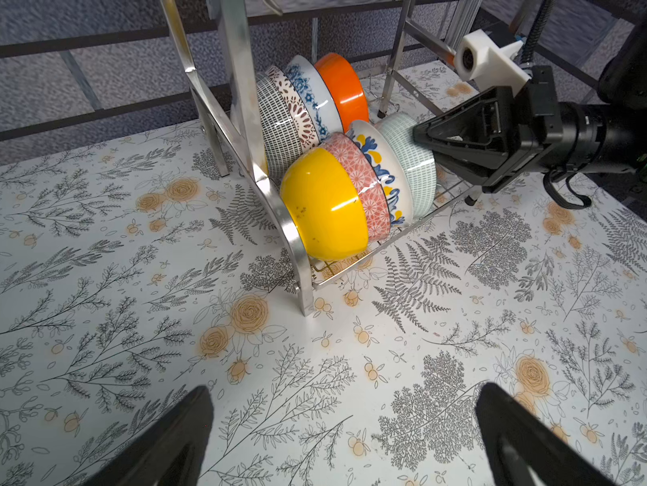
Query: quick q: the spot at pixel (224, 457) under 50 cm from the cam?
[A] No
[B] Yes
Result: B
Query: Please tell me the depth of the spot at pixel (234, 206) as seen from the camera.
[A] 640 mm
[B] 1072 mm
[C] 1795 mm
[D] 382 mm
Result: D
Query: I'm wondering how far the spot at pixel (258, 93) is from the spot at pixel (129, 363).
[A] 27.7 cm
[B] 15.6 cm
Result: A
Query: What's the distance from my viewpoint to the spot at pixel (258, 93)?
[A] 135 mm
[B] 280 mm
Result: B
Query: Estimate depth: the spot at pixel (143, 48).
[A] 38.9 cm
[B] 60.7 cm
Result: A
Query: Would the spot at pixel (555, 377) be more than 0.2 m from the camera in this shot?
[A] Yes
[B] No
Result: A
